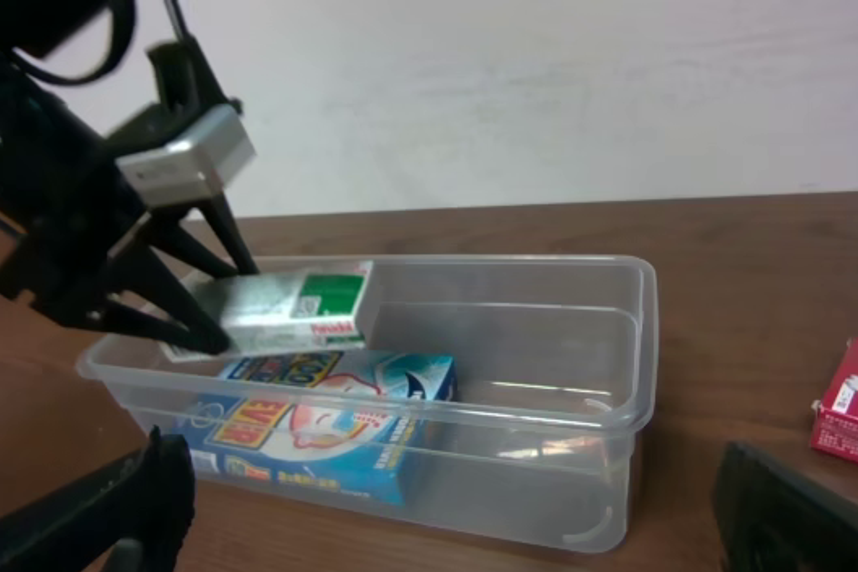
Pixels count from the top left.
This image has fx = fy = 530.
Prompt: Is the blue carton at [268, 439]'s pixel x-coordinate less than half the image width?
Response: yes

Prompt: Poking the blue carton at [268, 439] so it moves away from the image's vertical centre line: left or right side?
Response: right

